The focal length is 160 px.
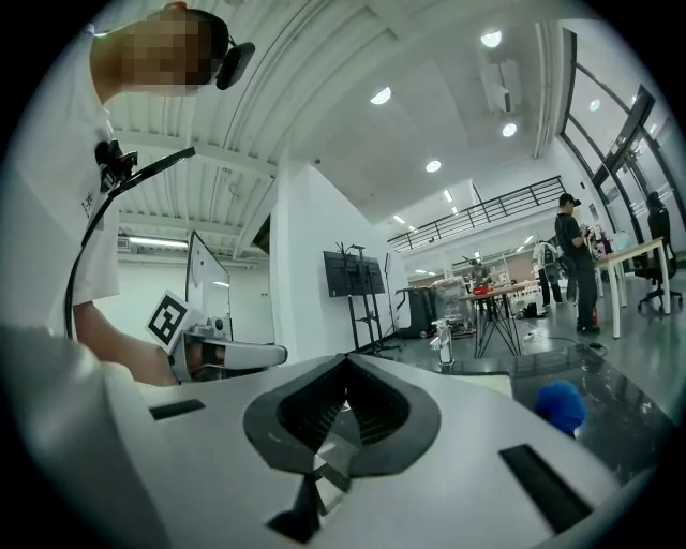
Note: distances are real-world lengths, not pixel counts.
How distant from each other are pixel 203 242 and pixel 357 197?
6422mm

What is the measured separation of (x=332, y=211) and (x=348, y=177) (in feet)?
11.132

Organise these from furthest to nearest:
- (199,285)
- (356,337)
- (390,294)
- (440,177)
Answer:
1. (440,177)
2. (390,294)
3. (356,337)
4. (199,285)

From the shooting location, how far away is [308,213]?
133.8 centimetres

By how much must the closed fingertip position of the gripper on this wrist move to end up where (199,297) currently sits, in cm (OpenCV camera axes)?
(-104.1, 8.9, 81.6)

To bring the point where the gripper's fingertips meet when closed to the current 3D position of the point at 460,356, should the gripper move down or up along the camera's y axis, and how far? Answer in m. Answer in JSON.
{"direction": "down", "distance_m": 0.922}

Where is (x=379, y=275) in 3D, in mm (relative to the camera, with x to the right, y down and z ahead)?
(610, -49, 2909)

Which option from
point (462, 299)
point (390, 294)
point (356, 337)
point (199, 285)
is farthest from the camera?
point (390, 294)

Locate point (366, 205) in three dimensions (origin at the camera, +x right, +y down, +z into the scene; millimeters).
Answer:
(868, -3211, 6796)

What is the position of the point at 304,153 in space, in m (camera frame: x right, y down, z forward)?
(-0.416, -1.245, 1.369)

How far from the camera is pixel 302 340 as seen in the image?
1042mm

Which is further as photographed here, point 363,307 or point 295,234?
point 363,307

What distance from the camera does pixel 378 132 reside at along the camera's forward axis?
377.6 centimetres

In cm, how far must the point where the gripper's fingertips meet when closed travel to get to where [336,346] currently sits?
243.5

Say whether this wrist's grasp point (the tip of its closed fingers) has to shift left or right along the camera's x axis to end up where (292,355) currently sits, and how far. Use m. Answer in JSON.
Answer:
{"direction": "left", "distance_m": 0.365}

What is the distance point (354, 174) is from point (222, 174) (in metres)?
4.801

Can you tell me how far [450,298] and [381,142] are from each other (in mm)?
4892

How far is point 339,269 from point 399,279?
2227 mm

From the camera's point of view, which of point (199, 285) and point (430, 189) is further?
point (430, 189)

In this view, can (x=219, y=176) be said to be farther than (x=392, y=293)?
No

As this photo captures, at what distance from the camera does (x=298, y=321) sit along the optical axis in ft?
3.461

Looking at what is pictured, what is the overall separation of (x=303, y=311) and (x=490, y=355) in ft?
6.843

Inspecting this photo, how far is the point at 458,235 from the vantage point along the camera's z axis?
16.172ft

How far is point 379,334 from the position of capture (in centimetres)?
241.1

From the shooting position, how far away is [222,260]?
10.971 feet

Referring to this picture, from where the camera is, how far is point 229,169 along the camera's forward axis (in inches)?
60.03

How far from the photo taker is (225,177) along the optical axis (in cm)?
160.9
